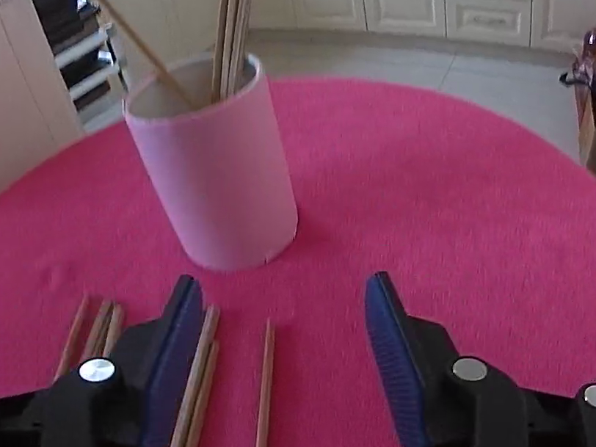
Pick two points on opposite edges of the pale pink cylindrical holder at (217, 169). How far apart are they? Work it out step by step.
True size ≈ 7.6 cm
Edge pixels: (152, 184), (283, 152)
Apparent size = √((283 - 152)² + (184 - 152)²) = 135 px
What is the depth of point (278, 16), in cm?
242.3
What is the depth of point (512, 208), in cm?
26.6
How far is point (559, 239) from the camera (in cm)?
23.7
